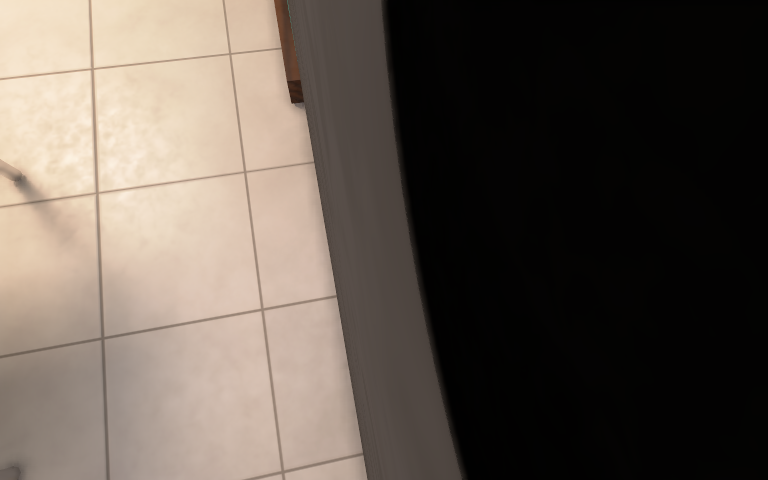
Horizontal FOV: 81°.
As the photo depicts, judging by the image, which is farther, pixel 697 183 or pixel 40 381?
pixel 40 381

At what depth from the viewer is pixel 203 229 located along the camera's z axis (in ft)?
4.306

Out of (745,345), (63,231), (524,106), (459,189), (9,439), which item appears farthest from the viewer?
(63,231)

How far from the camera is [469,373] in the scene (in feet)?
1.049

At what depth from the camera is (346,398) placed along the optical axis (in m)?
1.222

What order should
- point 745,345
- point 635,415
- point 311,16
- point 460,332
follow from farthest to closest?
point 460,332 > point 635,415 > point 745,345 > point 311,16

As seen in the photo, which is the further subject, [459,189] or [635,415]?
[459,189]

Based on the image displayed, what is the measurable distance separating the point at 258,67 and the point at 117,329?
89.2 cm

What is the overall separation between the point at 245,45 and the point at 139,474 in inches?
50.48

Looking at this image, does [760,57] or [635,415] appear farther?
[635,415]

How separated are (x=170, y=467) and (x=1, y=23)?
1.457 meters

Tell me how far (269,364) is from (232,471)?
0.896 feet

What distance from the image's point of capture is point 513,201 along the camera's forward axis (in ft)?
0.656

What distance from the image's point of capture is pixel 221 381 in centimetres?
120.8

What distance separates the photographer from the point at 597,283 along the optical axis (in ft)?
0.481

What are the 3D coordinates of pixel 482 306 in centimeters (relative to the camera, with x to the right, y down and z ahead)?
(5.8, 3.9, 26.7)

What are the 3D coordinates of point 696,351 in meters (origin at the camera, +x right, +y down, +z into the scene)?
(0.076, 0.027, 0.110)

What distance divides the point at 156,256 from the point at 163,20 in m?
0.796

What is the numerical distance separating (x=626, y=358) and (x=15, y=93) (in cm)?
178.6

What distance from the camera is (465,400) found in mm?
344

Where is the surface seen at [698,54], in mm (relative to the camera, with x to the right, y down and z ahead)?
(67, -39, 96)

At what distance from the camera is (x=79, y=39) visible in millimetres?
1442

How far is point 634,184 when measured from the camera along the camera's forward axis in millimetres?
122
